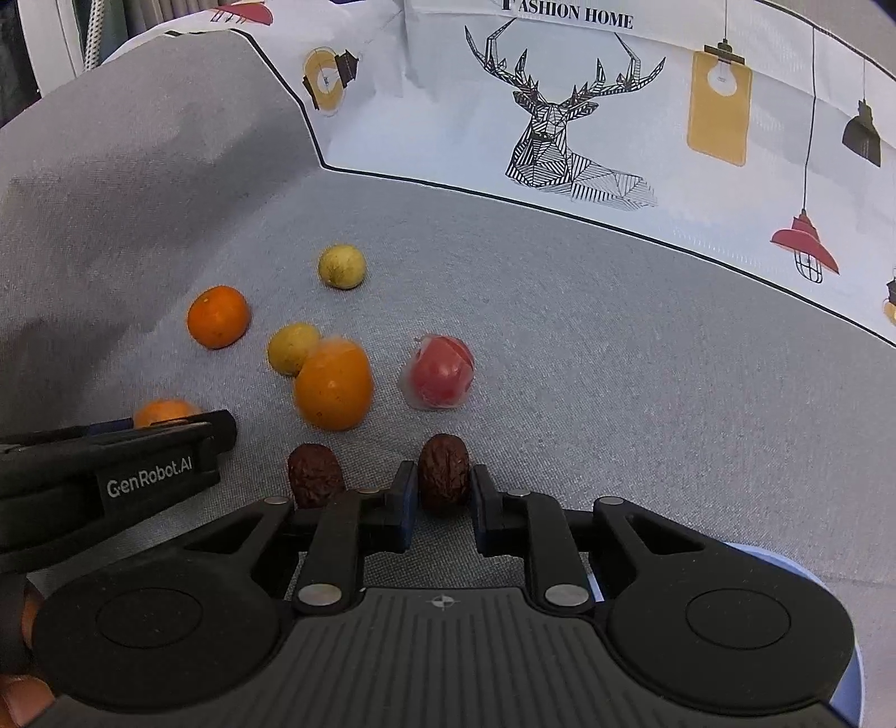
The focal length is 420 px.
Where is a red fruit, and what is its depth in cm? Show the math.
Position in the image: (437, 380)
Edge pixels: (437, 335), (437, 408)
Size in pixels = 408 - 335 = 73 px
True size ≈ 3.1 cm
Depth = focal length · true size / size in pixels = 420 · 3.1 / 73 = 17.8 cm
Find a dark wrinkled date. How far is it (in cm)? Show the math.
Position in the image: (443, 466)
Edge pixels: (442, 433), (444, 512)
Size in pixels = √((444 - 442)² + (512 - 433)²) = 79 px
True size ≈ 2.9 cm
Depth = focal length · true size / size in pixels = 420 · 2.9 / 79 = 15.4 cm
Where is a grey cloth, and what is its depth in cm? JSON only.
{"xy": [636, 370], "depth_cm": 20.0}
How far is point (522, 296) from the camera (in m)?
0.231
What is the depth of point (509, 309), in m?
0.226
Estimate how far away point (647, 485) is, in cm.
16.5
